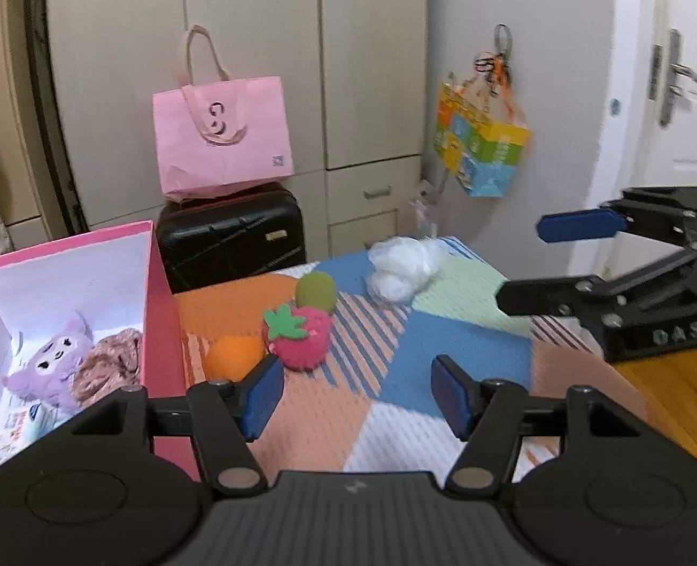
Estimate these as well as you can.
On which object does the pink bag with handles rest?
The pink bag rests on top of a black suitcase.

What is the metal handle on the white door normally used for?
It is normally used for opening and closing the door.

So how far away from us is point column 350, row 50 in this picture? Round it.
About 96cm.

What's the range from the camera to the colourful bag seen at column 479, row 148? Round it.
About 82cm.

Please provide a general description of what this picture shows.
The picture shows a robot gripper facing a patchwork-covered surface with colourful soft items and a white wad, beside an open pink-edged box, with bags, a black case, cabinets and a door in the background.

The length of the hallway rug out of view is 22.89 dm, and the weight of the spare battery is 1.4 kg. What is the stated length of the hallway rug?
22.89 dm

Are the camera and the purple plush seen at column 49, row 362 more than 65cm apart? (Y/N)
N.

